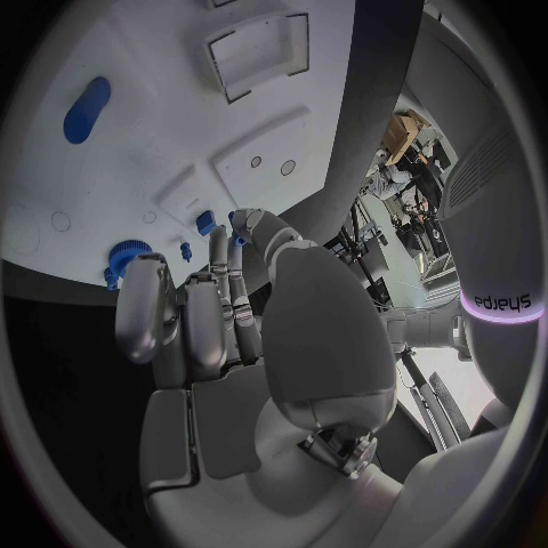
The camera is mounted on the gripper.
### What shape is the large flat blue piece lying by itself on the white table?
It is a long oval with rounded ends.

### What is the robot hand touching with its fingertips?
It is touching a small blue piece with its thumb and a finger.

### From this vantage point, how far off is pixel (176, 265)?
22.8 cm.

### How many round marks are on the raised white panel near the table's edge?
Two

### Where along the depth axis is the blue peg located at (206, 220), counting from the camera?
16.9 cm.

